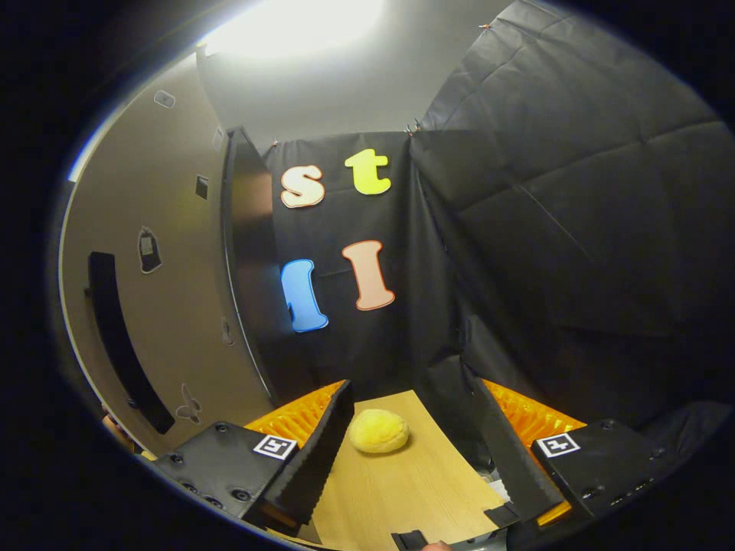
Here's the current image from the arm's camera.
in the picture how much farther away the surface at x=376, y=121 is than the surface at x=247, y=199
Answer: approx. 57.4 centimetres
Quick one: the surface at x=571, y=269 or the surface at x=396, y=129, which is farther out from the camera?
Answer: the surface at x=396, y=129
How much is the distance from the surface at x=376, y=121 to the surface at x=247, y=199?
Answer: approx. 95.9 centimetres
How far is the surface at x=571, y=269 from the surface at x=553, y=268?
Answer: approx. 4.7 centimetres
Do you think the surface at x=553, y=268 or the surface at x=486, y=327 is closer to the camera?
Answer: the surface at x=553, y=268
Where along the depth axis is the surface at x=540, y=313, counting from the camera?
Answer: approx. 45.9 centimetres
Calculate the distance from the surface at x=540, y=313 to the surface at x=396, y=129.
Answer: approx. 114.5 centimetres
